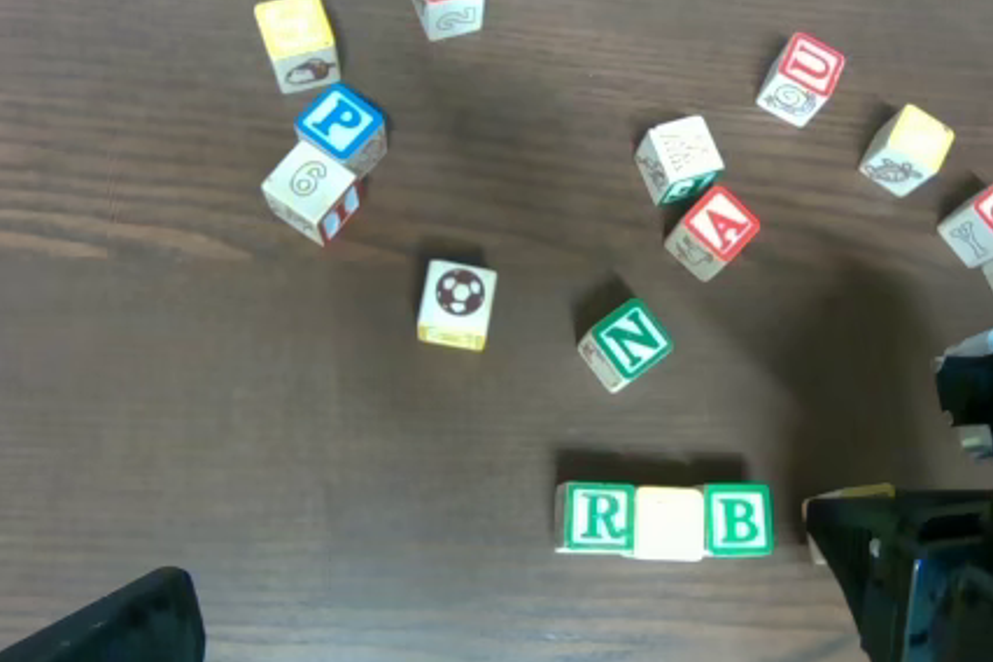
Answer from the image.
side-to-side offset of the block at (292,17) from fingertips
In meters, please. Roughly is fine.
Left by 0.12 m
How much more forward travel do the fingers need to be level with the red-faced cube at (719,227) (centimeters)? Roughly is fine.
27 cm
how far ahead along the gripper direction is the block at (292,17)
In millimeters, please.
307 mm
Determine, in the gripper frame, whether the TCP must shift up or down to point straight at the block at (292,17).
Up
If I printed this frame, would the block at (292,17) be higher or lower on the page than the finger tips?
Higher
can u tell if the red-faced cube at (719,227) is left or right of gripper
Right
